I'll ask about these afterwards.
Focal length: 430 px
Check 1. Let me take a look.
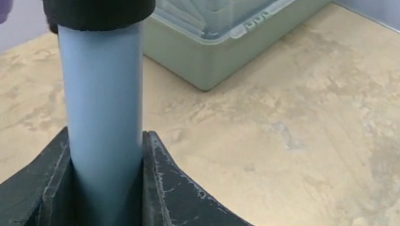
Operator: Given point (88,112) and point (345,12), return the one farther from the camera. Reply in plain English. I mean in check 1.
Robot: Point (345,12), I'd say.
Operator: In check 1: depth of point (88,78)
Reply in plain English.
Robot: About 92 mm from the camera.
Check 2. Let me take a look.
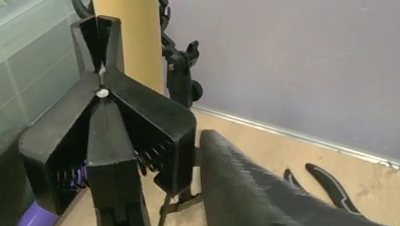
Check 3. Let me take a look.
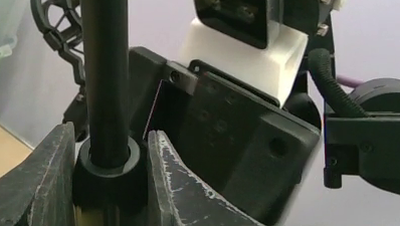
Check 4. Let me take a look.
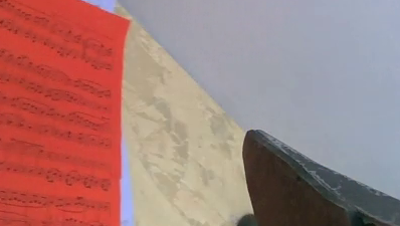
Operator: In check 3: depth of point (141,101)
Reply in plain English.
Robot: About 206 mm.
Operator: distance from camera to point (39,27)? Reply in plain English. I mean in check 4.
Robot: Its depth is about 389 mm.
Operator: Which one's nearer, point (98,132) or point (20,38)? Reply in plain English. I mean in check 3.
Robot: Point (98,132) is in front.
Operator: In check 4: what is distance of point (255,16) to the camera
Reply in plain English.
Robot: Point (255,16) sits about 505 mm away.
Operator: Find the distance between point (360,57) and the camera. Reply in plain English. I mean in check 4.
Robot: Estimated at 538 mm.
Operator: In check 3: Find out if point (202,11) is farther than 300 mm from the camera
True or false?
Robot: false
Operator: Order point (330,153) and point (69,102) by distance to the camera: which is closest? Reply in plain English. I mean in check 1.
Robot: Point (69,102) is closer to the camera.
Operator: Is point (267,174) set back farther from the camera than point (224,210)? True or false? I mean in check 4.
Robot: false
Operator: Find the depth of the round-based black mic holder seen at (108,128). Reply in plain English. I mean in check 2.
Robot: The camera is 125 mm from the round-based black mic holder seen at (108,128).
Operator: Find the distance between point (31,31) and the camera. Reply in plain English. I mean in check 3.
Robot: Maybe 618 mm.
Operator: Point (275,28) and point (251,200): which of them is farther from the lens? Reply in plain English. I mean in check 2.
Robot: That's point (275,28).
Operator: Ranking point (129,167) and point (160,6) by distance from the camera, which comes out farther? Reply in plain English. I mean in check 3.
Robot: My answer is point (160,6).
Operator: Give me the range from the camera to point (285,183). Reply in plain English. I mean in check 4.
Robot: I'd estimate 114 mm.
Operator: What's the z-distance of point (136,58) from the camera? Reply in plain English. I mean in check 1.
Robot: 94 mm or so.
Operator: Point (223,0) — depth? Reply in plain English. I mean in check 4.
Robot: Roughly 491 mm.
